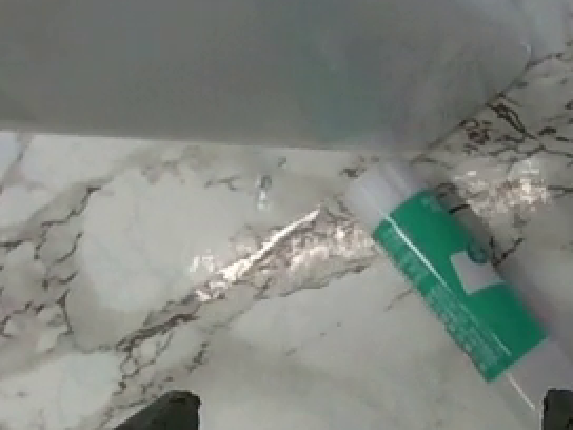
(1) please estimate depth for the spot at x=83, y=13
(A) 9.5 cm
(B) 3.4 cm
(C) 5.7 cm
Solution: A
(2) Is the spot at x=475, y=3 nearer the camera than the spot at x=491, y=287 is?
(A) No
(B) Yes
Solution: B
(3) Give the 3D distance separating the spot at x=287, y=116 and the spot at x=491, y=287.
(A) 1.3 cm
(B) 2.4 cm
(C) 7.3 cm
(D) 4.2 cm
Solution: C
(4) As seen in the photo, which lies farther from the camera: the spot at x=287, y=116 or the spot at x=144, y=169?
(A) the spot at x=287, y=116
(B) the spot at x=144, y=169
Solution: B
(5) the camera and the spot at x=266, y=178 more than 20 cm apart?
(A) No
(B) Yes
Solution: B
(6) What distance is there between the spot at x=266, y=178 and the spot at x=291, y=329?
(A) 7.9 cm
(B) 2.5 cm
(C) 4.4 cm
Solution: C
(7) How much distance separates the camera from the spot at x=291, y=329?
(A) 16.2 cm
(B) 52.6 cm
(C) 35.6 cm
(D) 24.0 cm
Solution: D
